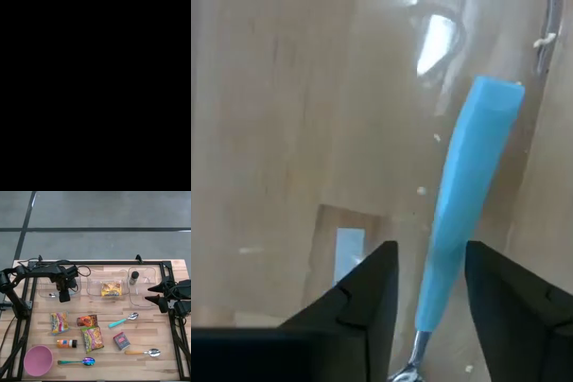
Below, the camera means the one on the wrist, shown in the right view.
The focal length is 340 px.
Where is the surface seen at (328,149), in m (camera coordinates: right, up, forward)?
(-0.018, 0.014, 0.116)

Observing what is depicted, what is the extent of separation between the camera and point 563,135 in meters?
0.11

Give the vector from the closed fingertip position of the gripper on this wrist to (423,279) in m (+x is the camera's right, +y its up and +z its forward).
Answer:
(-0.002, -0.011, 0.012)

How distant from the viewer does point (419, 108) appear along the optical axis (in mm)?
111

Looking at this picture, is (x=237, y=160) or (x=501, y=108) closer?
(x=501, y=108)

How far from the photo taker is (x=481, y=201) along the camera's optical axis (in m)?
0.11

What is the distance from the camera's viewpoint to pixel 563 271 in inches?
5.07

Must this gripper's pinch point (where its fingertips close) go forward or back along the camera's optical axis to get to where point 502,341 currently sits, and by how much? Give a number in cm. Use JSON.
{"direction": "back", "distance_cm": 3.3}

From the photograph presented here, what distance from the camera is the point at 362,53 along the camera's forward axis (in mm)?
106

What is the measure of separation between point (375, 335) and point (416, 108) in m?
0.07

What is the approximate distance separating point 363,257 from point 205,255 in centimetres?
5.9

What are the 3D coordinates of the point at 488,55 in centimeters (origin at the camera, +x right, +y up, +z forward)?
(3.3, 4.2, 10.4)

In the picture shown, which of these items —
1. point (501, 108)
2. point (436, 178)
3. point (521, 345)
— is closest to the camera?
point (521, 345)

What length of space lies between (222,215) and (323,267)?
40mm

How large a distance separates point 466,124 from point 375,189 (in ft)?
0.13

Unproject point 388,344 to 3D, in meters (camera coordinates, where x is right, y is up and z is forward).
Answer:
(0.002, -0.037, 0.082)

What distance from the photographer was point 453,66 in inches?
4.17

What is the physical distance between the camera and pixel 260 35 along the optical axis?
0.10 m

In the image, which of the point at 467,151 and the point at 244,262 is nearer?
the point at 467,151

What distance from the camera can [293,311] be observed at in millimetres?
139

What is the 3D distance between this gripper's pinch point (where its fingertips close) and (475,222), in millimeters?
17

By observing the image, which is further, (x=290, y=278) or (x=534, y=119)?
(x=290, y=278)

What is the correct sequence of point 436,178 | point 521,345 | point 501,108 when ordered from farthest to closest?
point 436,178, point 501,108, point 521,345

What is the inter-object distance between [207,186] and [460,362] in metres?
0.12

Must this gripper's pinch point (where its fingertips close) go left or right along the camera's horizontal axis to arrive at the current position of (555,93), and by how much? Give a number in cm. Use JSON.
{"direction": "right", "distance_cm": 3.9}

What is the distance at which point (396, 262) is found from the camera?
9.1 centimetres

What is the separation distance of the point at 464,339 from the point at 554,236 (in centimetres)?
5.6
